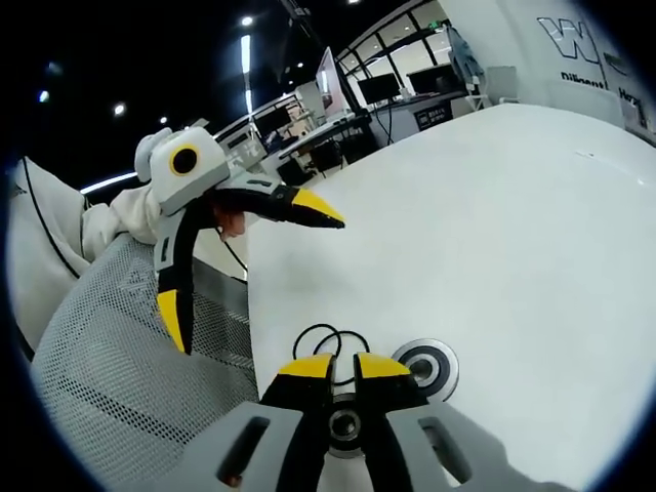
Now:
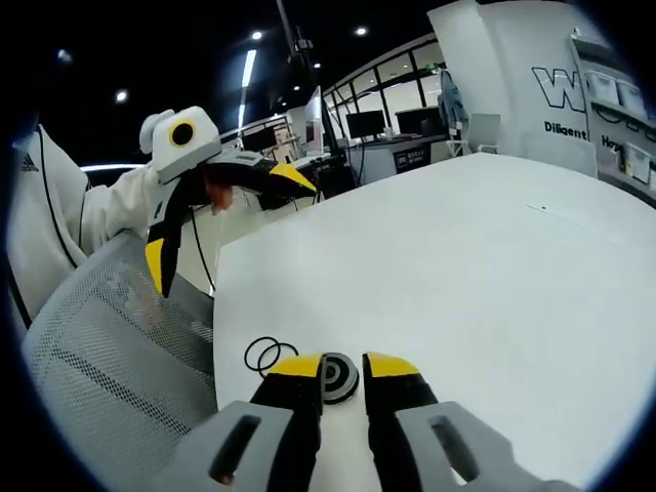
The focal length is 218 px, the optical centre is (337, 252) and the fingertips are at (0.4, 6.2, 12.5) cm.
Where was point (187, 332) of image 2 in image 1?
[216, 324]
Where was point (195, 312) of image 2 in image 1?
[225, 302]
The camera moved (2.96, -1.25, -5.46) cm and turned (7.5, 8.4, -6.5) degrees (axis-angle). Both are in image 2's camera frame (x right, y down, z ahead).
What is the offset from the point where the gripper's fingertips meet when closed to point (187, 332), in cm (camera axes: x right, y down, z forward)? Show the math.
Same point in image 1: (216, 324)
Lens distortion: too large to triangulate
Depth ≈ 23.2 cm
Right of the camera ≈ -20.7 cm
Down from the camera ≈ 11.1 cm
Offset = (right, down, depth) − fingertips = (-20.7, 11.1, 23.2) − (0.4, 6.2, 12.5) = (-21.1, 4.9, 10.7) cm
Is that point where the fingertips would close? no
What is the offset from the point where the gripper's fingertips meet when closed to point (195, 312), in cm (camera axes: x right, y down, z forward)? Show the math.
Same point in image 1: (225, 302)
Lens distortion: too large to triangulate
Depth ≈ 27.1 cm
Right of the camera ≈ -21.7 cm
Down from the camera ≈ 9.1 cm
Offset = (right, down, depth) − fingertips = (-21.7, 9.1, 27.1) − (0.4, 6.2, 12.5) = (-22.1, 2.9, 14.6) cm
Is that point where the fingertips would close? no
